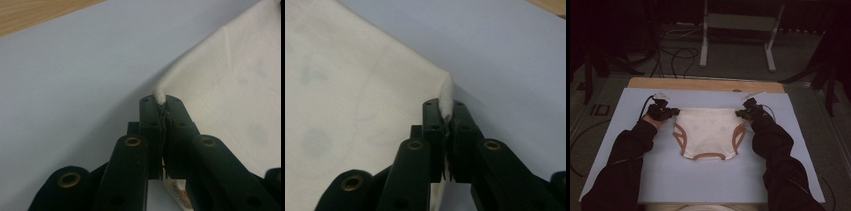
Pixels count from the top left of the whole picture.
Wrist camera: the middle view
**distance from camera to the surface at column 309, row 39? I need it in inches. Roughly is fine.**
7 in

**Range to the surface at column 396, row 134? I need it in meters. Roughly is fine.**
0.13 m

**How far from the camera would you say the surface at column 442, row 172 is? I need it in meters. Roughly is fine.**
0.08 m

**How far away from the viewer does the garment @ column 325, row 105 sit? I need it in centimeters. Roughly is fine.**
15 cm

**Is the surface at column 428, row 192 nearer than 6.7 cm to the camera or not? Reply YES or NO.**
YES

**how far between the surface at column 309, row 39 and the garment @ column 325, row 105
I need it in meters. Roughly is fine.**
0.08 m

